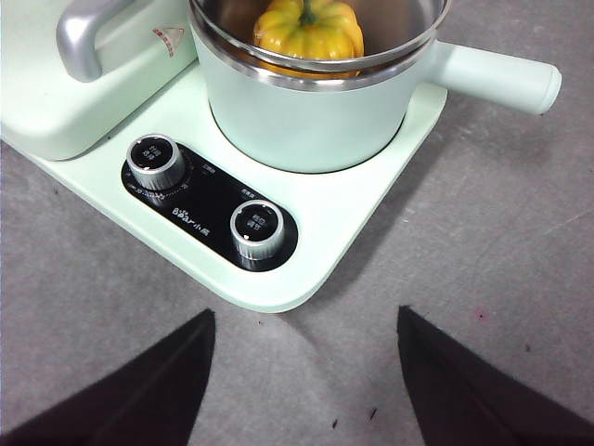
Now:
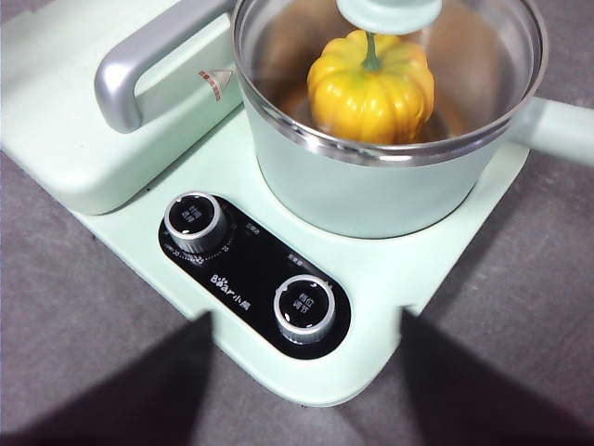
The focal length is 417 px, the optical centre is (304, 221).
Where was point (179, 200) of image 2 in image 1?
[139, 141]
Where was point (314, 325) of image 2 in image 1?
[266, 239]
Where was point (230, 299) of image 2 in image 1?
[191, 227]
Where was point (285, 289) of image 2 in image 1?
[240, 212]
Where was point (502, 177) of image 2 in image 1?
[423, 121]
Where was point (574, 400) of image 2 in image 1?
[489, 305]
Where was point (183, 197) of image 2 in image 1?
[143, 139]
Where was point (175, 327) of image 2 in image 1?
[141, 267]
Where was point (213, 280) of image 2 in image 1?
[174, 212]
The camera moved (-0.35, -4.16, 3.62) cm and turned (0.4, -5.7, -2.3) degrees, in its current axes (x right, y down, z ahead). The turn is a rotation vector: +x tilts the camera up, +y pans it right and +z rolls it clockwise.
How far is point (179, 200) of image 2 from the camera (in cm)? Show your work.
Same point in image 1: (139, 141)
Lens distortion: small
With the camera's turn undone = (139, 141) rotated by (-0.4, 5.7, 2.3) degrees = (189, 141)
Shift in y = 141 - 200 = -59 px
Pixels from centre = 141 - 221 = -80 px
Depth = (focal length * move down - pixels from centre * move ahead) / shift = (417 * (-4.16) - (-80) * 3.62) / (-59) = (-1734.72 - (-289.6)) / (-59) = -1445.12 / (-59) = 24.5 cm
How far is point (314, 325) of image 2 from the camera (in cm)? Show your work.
Same point in image 1: (266, 239)
Lens distortion: small
With the camera's turn undone = (266, 239) rotated by (-0.4, 5.7, 2.3) degrees = (307, 241)
Shift in y = 241 - 325 = -84 px
Pixels from centre = 241 - 221 = 20 px
Depth = (focal length * move down - pixels from centre * move ahead) / shift = (417 * (-4.16) - 20 * 3.62) / (-84) = (-1734.72 - 72.4) / (-84) = -1807.12 / (-84) = 21.5 cm
